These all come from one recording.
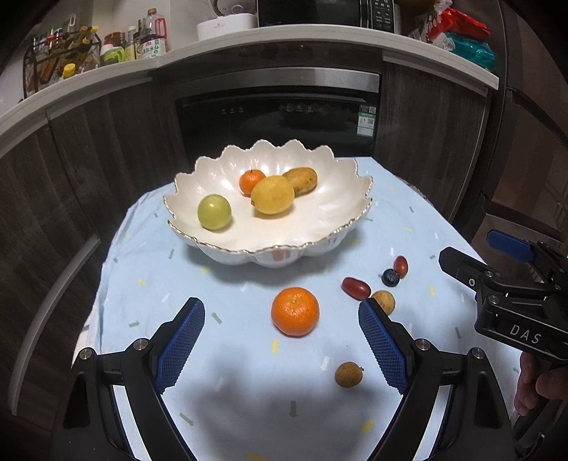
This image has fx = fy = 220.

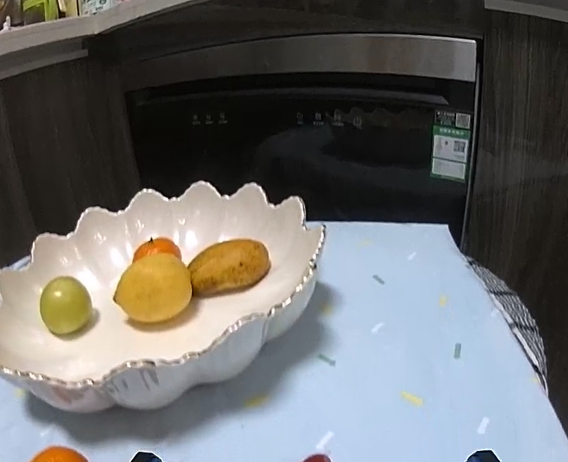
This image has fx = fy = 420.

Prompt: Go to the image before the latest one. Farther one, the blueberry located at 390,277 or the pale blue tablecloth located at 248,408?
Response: the blueberry

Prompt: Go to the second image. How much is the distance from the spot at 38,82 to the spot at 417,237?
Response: roughly 645 mm

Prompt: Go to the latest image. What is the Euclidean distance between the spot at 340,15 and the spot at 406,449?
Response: roughly 480 mm

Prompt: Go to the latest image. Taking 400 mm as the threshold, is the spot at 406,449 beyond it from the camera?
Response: no

